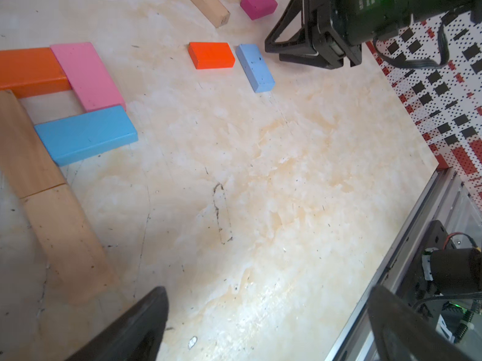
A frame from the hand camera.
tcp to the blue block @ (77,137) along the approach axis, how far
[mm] 93 mm
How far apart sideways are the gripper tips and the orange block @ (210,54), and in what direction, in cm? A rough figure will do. left: 7 cm
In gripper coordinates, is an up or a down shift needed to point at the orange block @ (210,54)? up
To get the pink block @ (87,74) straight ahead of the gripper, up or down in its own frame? up
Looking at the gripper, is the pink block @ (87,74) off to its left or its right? left
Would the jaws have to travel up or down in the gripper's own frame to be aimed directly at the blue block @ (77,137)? up
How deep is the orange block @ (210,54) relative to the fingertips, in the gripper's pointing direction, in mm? 219 mm
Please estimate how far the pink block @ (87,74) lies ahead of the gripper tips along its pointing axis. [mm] 131 mm
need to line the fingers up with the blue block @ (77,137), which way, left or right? left
